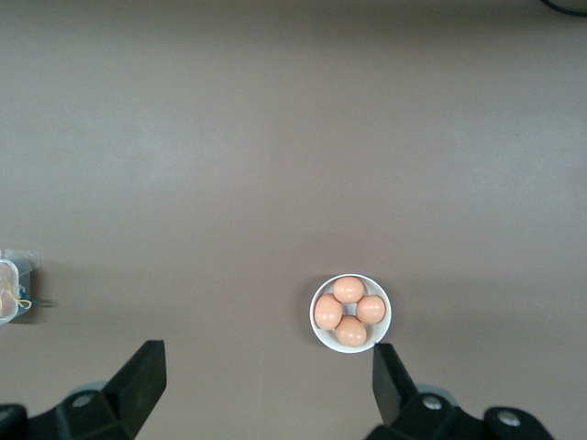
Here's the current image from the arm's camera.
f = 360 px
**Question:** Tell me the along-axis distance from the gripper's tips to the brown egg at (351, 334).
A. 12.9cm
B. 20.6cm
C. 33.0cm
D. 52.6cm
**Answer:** C

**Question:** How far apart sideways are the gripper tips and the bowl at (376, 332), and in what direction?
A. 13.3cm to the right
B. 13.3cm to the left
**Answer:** A

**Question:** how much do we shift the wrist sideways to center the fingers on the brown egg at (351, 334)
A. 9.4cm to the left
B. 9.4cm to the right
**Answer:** B

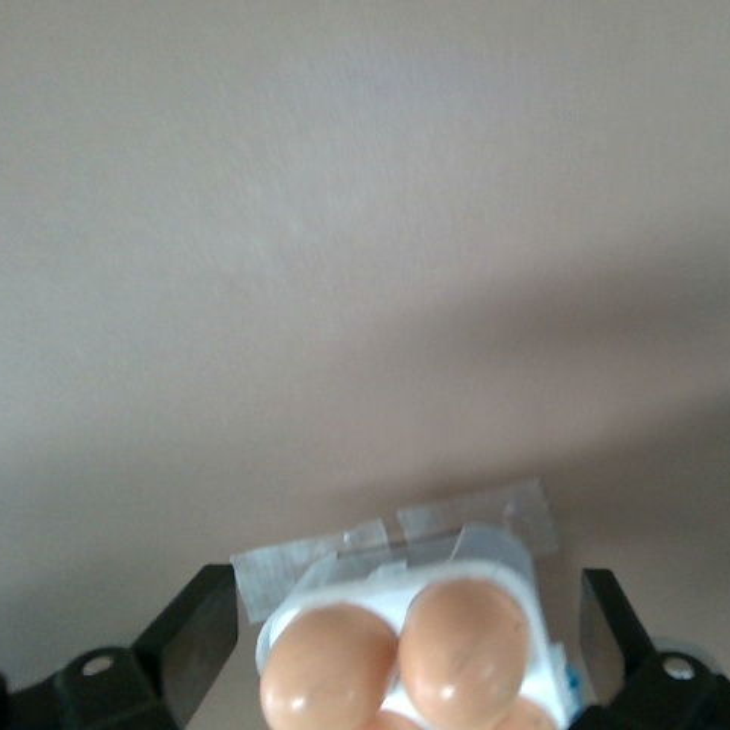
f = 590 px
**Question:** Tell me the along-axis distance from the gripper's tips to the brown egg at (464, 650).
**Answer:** 1.0cm

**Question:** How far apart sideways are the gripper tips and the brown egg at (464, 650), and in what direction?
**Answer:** 1.5cm to the right

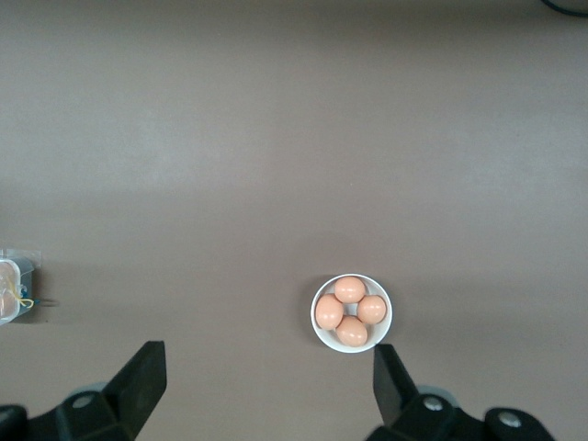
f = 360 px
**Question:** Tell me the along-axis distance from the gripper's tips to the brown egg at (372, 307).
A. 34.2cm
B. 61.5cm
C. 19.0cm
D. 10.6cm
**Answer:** A

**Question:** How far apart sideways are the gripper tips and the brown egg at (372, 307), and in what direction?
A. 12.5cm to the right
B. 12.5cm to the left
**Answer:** A

